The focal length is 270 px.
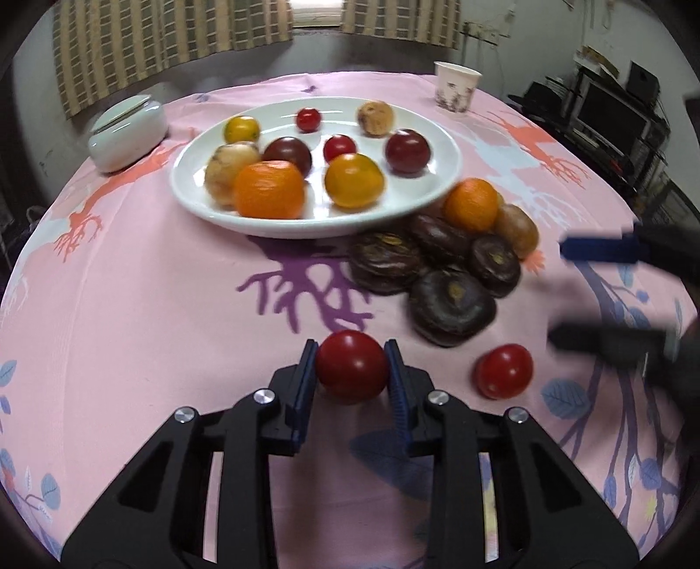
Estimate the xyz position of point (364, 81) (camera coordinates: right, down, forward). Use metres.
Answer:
(0.028, -0.387, 0.427)

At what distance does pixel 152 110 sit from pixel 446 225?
0.416 m

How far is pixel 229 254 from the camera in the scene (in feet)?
0.548

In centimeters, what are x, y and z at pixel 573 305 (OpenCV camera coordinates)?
(16.8, 2.1, 15.0)

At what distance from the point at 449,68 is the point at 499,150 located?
0.147m

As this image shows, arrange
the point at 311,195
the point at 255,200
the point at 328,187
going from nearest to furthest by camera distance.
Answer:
1. the point at 255,200
2. the point at 328,187
3. the point at 311,195

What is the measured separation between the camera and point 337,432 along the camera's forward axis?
0.352 feet

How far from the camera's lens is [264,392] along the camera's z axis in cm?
7.9

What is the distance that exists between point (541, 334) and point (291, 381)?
151mm

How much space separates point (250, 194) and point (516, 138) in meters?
0.387

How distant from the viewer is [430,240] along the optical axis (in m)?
0.142

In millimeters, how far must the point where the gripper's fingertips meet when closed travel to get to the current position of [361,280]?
36

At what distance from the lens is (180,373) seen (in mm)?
117

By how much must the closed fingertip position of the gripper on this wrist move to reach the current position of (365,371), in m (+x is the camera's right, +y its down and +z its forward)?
(0.006, 0.001, -0.032)

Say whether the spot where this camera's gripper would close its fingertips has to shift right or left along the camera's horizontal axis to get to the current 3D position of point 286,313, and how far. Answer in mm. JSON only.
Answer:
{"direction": "left", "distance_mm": 35}

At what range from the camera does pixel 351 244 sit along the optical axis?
147 millimetres

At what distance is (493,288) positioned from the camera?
5.72 inches

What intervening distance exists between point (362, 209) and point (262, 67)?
0.951 m

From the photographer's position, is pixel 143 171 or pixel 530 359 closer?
pixel 530 359

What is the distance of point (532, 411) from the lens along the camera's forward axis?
0.109 metres

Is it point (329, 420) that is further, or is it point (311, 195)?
point (311, 195)

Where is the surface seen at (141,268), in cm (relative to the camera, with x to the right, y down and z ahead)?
(-15.4, -0.7, 15.5)

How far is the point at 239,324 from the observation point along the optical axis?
0.452ft

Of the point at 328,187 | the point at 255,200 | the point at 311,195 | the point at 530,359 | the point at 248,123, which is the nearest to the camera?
the point at 530,359

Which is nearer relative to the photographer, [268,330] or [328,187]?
[268,330]

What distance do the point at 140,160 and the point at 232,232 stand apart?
0.879 feet

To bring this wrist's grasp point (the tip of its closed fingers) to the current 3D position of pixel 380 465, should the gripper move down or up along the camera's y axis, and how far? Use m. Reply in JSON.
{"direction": "down", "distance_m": 0.049}
